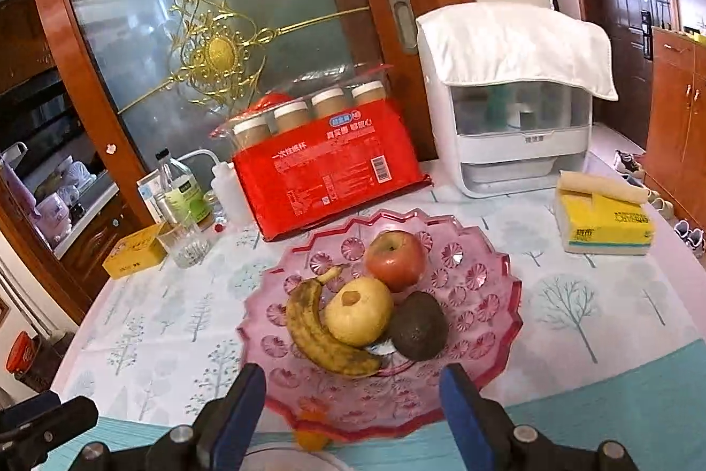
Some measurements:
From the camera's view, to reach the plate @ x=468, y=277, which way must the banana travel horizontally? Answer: Right.
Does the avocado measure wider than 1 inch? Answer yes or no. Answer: Yes.
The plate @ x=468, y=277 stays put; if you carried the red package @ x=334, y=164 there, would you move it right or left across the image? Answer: Right.
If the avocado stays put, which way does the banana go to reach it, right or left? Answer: Right.
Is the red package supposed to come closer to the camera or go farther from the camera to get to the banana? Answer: Closer.
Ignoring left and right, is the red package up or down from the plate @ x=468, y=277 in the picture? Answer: Up.
